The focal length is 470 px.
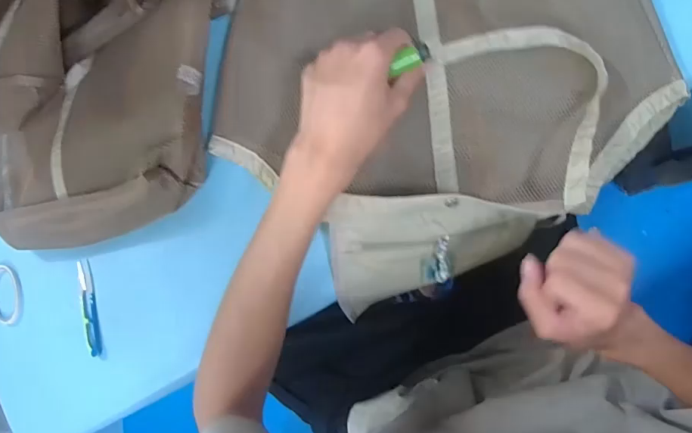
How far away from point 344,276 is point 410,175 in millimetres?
118

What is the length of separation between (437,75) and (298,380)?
44.2 centimetres

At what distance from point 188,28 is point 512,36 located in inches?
13.21

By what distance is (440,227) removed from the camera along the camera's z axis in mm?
422

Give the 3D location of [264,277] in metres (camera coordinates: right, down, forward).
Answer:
(-0.065, 0.048, 0.366)

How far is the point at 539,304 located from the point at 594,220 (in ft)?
2.990

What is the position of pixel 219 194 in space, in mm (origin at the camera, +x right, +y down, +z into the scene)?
(-140, -24, 498)

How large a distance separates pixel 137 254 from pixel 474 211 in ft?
1.268

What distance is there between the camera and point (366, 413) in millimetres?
561

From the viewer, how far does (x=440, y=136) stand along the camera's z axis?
0.432 meters

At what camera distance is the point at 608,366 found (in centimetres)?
48.7

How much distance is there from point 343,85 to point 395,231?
14.2cm

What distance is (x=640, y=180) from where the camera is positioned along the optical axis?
2.925ft

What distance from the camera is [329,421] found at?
59.8 cm

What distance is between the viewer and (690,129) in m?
0.586

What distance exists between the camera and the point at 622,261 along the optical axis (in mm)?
315

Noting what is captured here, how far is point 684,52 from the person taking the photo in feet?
1.243

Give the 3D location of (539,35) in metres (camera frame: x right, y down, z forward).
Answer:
(0.182, -0.177, 0.397)
